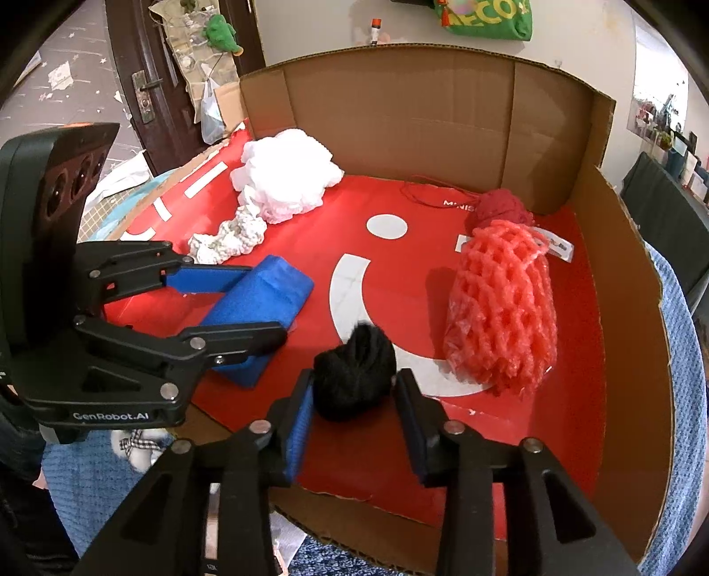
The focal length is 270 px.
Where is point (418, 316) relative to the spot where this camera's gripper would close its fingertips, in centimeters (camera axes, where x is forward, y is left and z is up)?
(2.2, -3.5, 3.1)

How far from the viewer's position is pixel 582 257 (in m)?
0.135

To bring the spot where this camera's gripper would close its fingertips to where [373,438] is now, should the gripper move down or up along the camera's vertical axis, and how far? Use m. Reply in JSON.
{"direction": "down", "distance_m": 0.023}

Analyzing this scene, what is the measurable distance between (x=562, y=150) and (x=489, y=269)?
0.161 m

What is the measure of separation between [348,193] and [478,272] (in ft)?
0.555

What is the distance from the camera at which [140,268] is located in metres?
0.116

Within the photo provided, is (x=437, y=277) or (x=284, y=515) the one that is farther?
(x=437, y=277)

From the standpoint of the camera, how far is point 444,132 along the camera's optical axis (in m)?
0.186

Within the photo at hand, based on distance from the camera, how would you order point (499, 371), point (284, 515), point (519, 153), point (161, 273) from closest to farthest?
1. point (284, 515)
2. point (499, 371)
3. point (161, 273)
4. point (519, 153)

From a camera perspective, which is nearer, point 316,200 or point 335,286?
point 335,286

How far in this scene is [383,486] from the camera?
9.7cm

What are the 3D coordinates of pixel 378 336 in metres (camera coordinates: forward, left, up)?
(0.113, -0.010, -0.012)

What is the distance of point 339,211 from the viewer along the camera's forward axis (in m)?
0.221

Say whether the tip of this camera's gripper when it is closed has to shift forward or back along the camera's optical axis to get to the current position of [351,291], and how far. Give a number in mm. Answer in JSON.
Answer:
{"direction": "forward", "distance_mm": 37}

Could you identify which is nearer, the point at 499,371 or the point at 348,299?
the point at 499,371

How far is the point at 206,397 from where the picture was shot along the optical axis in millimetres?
130

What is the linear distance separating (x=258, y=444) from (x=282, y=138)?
0.224m

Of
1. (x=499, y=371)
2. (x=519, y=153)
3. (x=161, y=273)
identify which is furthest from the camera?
(x=519, y=153)

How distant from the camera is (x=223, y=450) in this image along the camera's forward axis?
6.5cm

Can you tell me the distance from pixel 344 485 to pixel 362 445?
21mm

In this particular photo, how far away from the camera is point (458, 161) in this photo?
202 mm

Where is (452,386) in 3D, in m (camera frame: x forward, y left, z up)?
(0.124, -0.048, -0.039)

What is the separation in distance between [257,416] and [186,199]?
0.226 meters

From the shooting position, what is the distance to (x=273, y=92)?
20.9 centimetres

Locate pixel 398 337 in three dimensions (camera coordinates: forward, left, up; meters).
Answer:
(0.144, -0.023, -0.016)

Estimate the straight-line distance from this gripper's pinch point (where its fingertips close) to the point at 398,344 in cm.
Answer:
3.1

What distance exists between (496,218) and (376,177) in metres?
0.140
